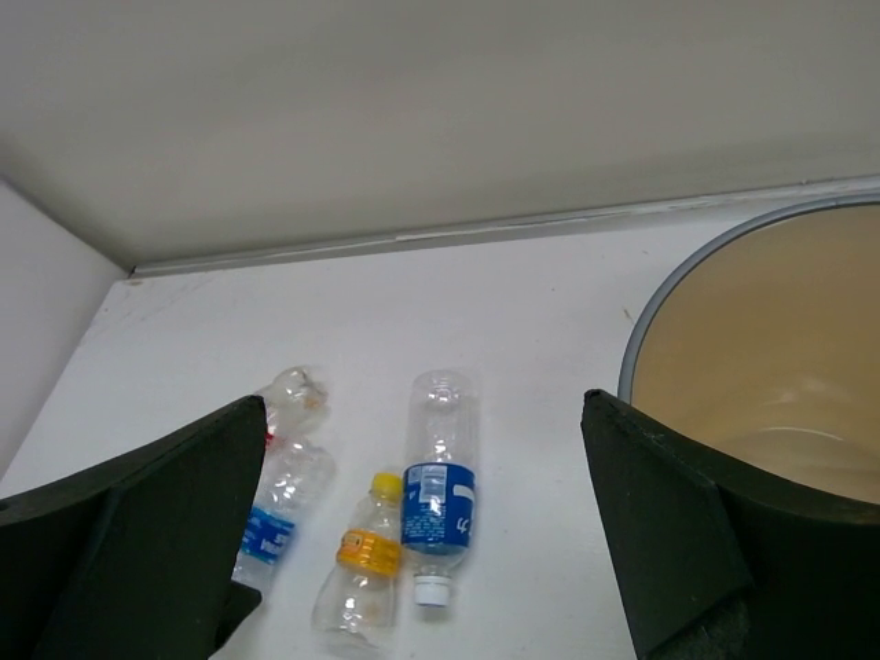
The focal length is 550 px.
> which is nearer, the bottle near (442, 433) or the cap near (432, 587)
cap
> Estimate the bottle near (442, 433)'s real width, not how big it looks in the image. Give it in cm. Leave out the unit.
6.1
